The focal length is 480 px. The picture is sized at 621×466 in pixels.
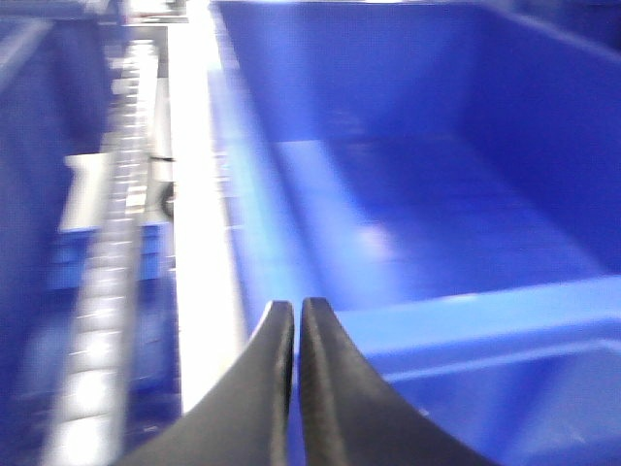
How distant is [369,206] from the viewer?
500mm

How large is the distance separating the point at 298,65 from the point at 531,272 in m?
0.327

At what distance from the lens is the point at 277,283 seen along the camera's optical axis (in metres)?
0.163

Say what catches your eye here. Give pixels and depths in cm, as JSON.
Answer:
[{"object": "bright steel rail", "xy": [199, 244], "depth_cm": 39.5}, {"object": "blue bin", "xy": [417, 194], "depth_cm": 51.8}, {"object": "roller lane", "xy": [108, 292], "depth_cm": 43.4}]

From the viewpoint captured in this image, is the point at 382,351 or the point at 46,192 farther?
the point at 46,192

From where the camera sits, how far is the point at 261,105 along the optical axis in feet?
1.864

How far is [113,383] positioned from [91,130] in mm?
314

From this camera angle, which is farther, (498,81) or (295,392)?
(498,81)

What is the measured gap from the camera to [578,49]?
43.5 cm

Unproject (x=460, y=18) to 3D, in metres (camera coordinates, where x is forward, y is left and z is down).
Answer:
(0.563, -0.188, -0.225)

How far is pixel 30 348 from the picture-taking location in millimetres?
332

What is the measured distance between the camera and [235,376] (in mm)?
81

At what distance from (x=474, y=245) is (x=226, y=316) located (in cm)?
24.5

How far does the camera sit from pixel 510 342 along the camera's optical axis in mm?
138

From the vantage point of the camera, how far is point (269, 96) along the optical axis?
56.5 centimetres

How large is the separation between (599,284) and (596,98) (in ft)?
1.128

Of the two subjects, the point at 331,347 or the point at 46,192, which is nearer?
the point at 331,347

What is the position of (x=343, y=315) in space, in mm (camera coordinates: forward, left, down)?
(140, -13, 30)
